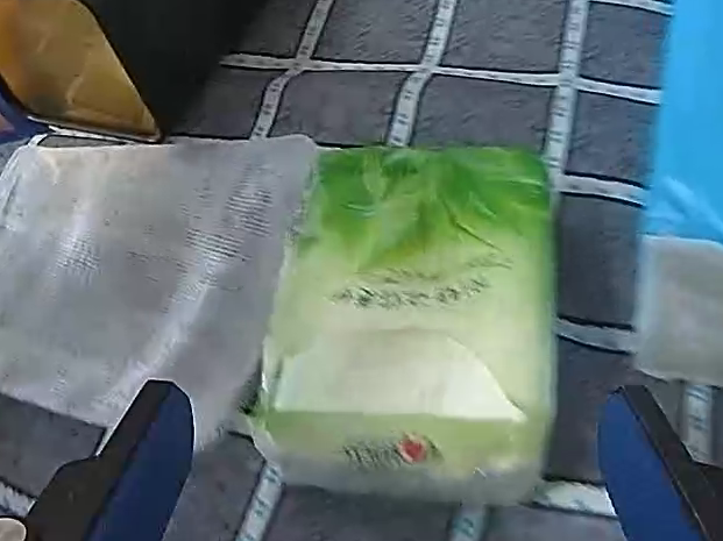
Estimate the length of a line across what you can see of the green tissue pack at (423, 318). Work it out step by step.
True size: about 5.7 cm
Edges: (275, 305), (553, 331)
Apparent size = sqrt((553 - 275)^2 + (331 - 305)^2) = 279 px
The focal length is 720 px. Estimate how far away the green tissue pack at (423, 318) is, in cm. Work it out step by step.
Distance from the camera = focal length * true size / apparent size = 720 * 5.7 / 279 = 14.7 cm
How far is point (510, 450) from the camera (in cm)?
12.0
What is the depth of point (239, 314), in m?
0.174
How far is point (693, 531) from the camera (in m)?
0.075
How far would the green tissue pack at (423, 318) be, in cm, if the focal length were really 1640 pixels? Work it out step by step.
Distance from the camera = focal length * true size / apparent size = 1640 * 5.7 / 279 = 33.5 cm
